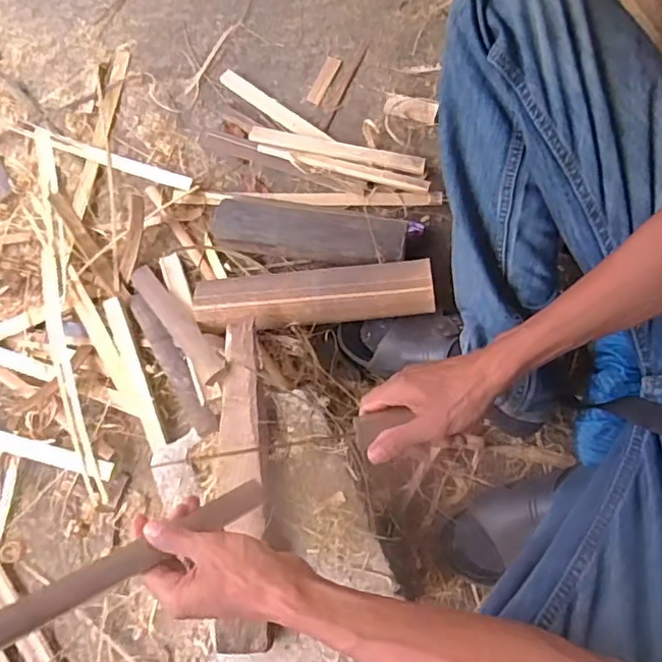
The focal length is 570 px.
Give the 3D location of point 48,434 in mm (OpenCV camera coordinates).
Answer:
(-340, 122, 751)

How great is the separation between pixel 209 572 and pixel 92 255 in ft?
1.625

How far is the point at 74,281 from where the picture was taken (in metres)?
0.786

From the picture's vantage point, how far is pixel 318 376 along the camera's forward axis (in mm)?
695

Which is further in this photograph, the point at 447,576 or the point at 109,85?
the point at 109,85

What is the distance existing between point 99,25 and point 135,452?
621mm

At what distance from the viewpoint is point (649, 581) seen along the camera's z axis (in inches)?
15.53

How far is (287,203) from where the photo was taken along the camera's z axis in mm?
747

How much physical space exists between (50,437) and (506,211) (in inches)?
23.80

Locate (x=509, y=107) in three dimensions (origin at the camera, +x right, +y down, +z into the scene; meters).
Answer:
(0.157, -0.196, 0.474)

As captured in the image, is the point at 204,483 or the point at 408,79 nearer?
the point at 204,483

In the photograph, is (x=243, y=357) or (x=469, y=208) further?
(x=243, y=357)

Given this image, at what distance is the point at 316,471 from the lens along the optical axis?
62.9cm

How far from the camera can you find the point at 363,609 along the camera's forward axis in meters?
0.403

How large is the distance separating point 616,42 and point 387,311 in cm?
35.7

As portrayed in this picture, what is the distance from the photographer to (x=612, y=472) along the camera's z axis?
453 millimetres

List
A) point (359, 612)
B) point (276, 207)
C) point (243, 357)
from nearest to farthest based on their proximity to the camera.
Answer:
point (359, 612) → point (243, 357) → point (276, 207)

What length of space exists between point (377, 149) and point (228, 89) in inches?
9.12

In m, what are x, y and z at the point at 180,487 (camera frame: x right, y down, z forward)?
(-0.158, 0.166, 0.653)

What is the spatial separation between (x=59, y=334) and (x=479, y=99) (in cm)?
59.8

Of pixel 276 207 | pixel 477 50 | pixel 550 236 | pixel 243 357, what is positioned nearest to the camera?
pixel 477 50

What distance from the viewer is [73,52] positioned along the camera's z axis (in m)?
0.862

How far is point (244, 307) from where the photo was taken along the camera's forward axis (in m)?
0.678
